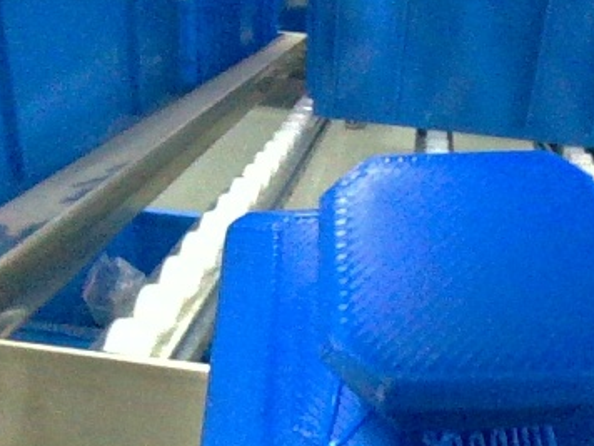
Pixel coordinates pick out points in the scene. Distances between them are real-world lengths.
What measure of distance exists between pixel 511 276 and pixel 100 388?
9.49 inches

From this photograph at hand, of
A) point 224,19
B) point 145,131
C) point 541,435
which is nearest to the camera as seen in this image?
point 541,435

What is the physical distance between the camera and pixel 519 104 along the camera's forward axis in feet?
2.258

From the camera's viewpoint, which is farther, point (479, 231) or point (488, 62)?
point (488, 62)

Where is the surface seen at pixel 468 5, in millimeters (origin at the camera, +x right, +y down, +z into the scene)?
(166, -209, 660)

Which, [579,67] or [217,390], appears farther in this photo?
[579,67]

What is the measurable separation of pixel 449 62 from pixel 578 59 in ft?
0.411

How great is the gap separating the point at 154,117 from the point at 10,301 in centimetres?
29.9

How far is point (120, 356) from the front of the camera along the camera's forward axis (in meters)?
0.265

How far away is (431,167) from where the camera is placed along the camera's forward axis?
0.070 meters

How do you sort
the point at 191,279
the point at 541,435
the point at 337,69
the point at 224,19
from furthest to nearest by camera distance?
the point at 224,19 → the point at 337,69 → the point at 191,279 → the point at 541,435

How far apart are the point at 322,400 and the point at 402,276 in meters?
0.014

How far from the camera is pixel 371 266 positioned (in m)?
0.061

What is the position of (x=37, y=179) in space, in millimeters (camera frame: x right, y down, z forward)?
(-178, -29, 491)

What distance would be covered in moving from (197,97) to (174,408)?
1.586 ft

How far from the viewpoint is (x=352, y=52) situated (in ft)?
2.322

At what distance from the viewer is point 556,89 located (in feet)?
2.203

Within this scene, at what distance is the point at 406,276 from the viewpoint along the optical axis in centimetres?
6.0

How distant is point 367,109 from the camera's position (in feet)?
2.396

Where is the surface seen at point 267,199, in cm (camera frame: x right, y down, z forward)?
(-2.2, -1.8, 55.7)

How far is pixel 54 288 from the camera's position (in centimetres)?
39.2

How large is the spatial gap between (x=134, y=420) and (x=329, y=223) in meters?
0.236

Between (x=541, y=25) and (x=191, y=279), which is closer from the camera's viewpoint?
(x=191, y=279)
